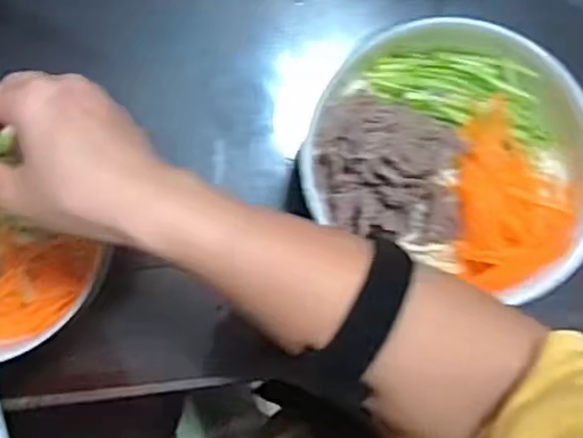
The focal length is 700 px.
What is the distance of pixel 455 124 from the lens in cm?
47.8

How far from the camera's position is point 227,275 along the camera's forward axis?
1.096 ft

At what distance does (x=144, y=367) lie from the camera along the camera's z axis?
2.201ft

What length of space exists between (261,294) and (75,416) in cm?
65.9

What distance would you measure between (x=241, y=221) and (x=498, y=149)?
21.5 centimetres

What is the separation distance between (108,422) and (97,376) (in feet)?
0.882

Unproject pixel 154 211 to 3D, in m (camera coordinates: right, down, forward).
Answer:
(-0.065, -0.004, 0.329)

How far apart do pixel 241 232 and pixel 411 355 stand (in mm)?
95

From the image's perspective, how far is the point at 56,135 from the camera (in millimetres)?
330

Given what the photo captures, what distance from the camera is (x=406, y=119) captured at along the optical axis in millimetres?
478

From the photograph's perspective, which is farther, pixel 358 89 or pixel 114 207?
pixel 358 89

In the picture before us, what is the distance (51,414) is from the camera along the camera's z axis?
90.1cm

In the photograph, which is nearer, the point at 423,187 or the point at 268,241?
the point at 268,241

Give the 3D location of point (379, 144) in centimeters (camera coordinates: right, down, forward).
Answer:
(5.7, -5.0, 46.3)

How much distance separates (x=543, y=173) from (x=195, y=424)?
36.47 inches

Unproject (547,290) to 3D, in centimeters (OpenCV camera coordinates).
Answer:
(15.5, 4.1, 45.6)

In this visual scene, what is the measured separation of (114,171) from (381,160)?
191 millimetres

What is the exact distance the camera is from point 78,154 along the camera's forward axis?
1.078ft

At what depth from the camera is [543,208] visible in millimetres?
487

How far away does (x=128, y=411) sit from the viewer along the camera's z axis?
91.1 cm
